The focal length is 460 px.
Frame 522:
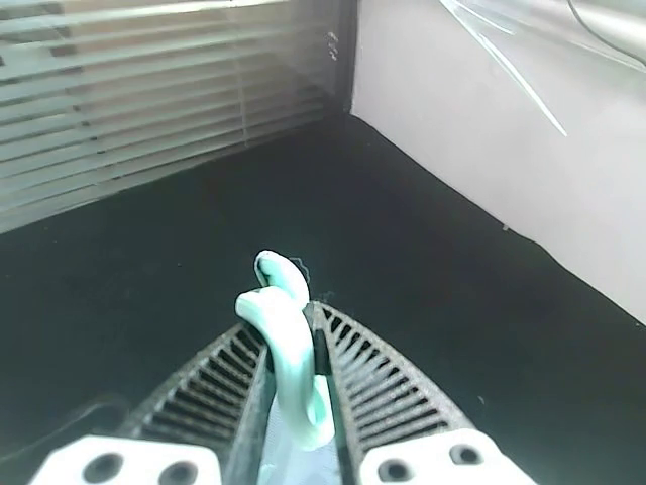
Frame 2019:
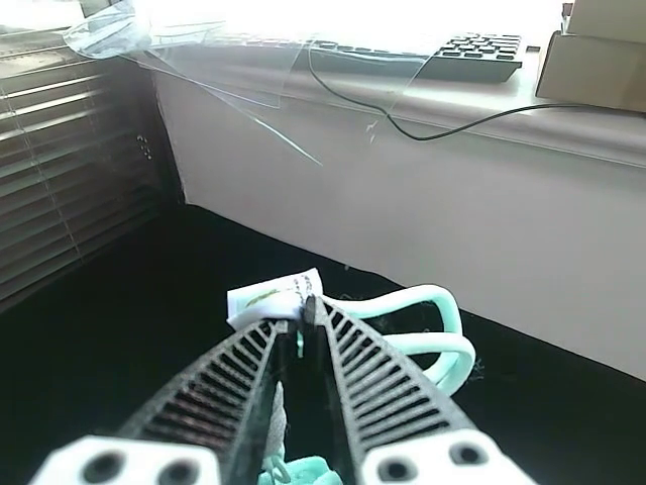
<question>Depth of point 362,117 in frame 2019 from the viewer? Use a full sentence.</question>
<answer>Point 362,117 in frame 2019 lies at roughly 47.2 cm from the camera.</answer>
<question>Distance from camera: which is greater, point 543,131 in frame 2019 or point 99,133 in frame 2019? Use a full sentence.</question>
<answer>When point 543,131 in frame 2019 and point 99,133 in frame 2019 are compared by camera distance, the farther is point 99,133 in frame 2019.</answer>
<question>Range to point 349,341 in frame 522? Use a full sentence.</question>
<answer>The camera's distance to point 349,341 in frame 522 comes out to 11.4 cm.</answer>
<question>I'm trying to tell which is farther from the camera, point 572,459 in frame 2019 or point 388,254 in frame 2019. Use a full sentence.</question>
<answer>As for point 572,459 in frame 2019 and point 388,254 in frame 2019, the farther away is point 388,254 in frame 2019.</answer>
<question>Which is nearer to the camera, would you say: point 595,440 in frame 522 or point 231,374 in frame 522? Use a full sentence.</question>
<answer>Of point 231,374 in frame 522 and point 595,440 in frame 522, the one nearer the lens is point 231,374 in frame 522.</answer>
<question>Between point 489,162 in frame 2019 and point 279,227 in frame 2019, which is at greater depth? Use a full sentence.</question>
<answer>Of point 489,162 in frame 2019 and point 279,227 in frame 2019, the one with the larger depth is point 279,227 in frame 2019.</answer>
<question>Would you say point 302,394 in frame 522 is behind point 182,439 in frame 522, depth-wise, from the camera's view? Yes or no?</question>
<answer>Yes.</answer>
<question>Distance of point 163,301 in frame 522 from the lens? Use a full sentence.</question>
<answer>Point 163,301 in frame 522 sits 45.2 cm from the camera.</answer>
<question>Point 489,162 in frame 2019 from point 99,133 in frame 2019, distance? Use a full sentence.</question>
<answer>The actual distance between point 489,162 in frame 2019 and point 99,133 in frame 2019 is close to 51.1 cm.</answer>
